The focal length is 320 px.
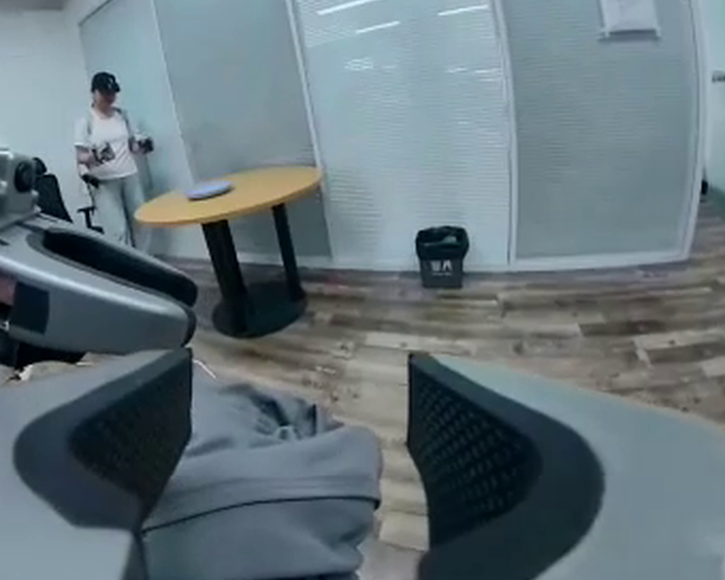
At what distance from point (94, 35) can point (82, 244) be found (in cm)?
324.2

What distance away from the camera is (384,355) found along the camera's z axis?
1.465 m

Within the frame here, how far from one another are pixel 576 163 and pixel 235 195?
171.7 centimetres

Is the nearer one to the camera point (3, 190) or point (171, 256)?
point (3, 190)

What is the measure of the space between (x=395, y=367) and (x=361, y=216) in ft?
3.068

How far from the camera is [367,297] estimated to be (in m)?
1.845

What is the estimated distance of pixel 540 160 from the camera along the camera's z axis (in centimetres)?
151.0

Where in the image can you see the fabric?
(252, 534)

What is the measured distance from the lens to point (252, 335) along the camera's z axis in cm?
163.0

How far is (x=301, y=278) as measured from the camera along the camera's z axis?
209.6 cm

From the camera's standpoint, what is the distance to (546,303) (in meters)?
1.586

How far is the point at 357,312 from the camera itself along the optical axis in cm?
174.8

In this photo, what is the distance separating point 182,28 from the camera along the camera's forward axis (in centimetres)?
143.6

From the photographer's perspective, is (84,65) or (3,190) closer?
(3,190)

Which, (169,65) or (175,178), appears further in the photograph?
(175,178)

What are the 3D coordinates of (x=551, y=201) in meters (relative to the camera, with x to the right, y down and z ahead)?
(1.024, -0.416, 1.613)

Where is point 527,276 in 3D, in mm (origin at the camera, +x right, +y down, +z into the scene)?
(930, -44, 1801)

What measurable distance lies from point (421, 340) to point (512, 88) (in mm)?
1280
